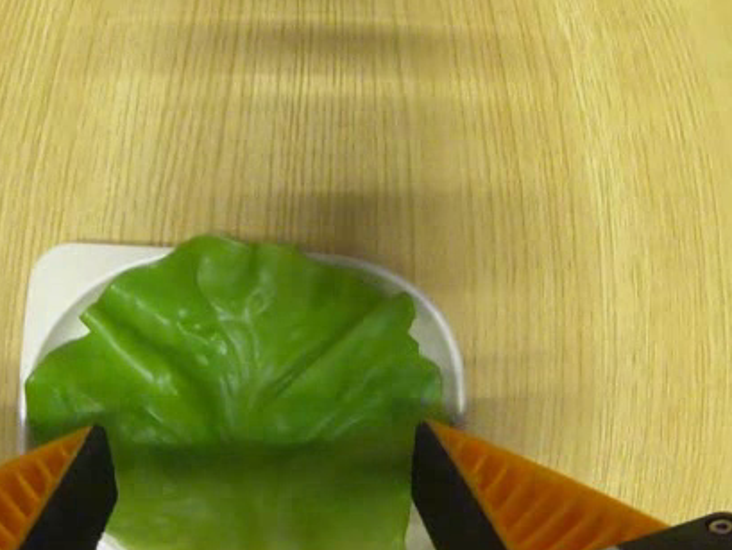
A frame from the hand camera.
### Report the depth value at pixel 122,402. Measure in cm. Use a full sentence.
Along the camera's viewing axis, pixel 122,402 is 15.2 cm out.

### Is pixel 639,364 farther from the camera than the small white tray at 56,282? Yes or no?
yes

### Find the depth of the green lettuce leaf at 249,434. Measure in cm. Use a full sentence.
The camera is separated from the green lettuce leaf at 249,434 by 15.5 cm.

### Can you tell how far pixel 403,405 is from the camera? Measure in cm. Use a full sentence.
The range from the camera to pixel 403,405 is 16.7 cm.

